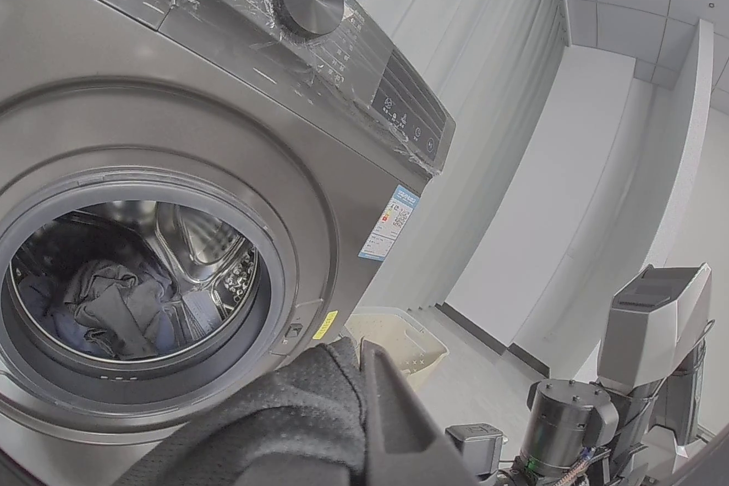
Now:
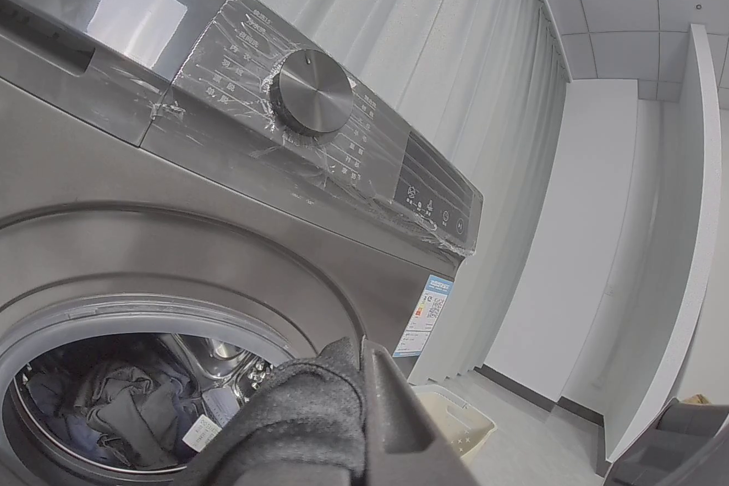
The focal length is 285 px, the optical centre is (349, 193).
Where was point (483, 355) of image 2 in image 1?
[445, 294]
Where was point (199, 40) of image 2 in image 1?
out of view
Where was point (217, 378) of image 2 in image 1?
[196, 283]
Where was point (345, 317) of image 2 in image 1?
[320, 211]
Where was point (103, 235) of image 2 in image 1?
[115, 109]
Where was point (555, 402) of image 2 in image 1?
[506, 346]
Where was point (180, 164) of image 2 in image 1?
[190, 48]
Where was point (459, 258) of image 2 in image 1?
[427, 175]
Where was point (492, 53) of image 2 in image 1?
[493, 1]
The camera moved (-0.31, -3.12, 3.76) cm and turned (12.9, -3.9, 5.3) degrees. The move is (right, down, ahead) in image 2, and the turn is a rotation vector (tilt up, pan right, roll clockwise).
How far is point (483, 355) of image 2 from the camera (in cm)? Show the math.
In image 1: (445, 294)
Lens distortion: too large to triangulate
Depth by eye ≈ 193.0 cm
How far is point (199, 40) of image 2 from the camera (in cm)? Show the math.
In image 1: out of view, so can't triangulate
Depth by eye ≈ 14.2 cm
